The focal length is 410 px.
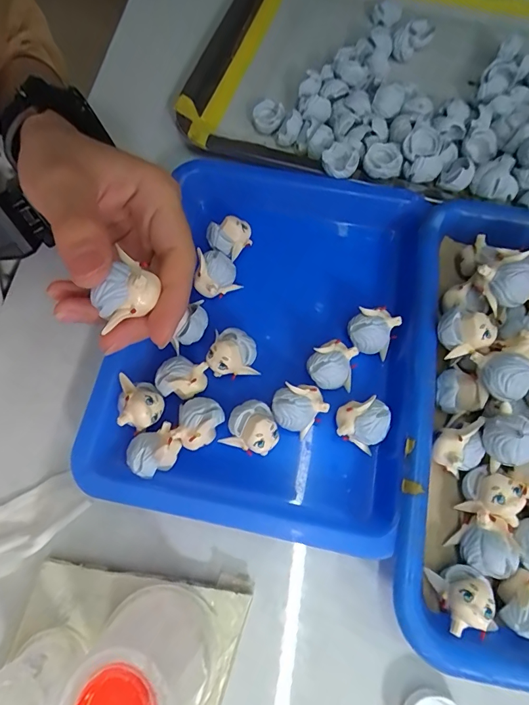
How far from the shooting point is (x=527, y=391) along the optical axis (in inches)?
7.99

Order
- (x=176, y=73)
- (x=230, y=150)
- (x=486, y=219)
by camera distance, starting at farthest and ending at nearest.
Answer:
1. (x=176, y=73)
2. (x=230, y=150)
3. (x=486, y=219)

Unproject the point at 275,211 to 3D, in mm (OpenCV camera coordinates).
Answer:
(8, -98, 283)

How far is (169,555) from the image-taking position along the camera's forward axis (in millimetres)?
217

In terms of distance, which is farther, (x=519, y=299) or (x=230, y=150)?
(x=230, y=150)

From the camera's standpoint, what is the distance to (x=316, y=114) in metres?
0.29

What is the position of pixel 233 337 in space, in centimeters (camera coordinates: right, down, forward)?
(-1.8, -0.9, 23.2)

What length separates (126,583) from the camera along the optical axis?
203mm

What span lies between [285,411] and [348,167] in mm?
164

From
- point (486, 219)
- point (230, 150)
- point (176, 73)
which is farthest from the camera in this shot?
point (176, 73)

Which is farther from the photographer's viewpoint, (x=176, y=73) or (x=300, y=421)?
(x=176, y=73)

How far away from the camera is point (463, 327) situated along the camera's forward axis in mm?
214

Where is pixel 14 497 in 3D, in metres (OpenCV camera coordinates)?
(-0.139, 0.081, 0.227)

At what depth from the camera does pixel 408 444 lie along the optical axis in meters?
0.20

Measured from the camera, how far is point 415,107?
11.19 inches

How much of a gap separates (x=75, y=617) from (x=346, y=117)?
1.136 feet

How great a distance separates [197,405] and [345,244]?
14.8 centimetres

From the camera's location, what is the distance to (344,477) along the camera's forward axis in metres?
0.23

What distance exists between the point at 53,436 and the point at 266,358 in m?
0.13

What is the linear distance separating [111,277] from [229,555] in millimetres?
154

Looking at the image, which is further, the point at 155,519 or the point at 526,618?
the point at 155,519

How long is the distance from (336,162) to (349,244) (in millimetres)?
54

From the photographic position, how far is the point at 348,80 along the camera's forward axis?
0.29m
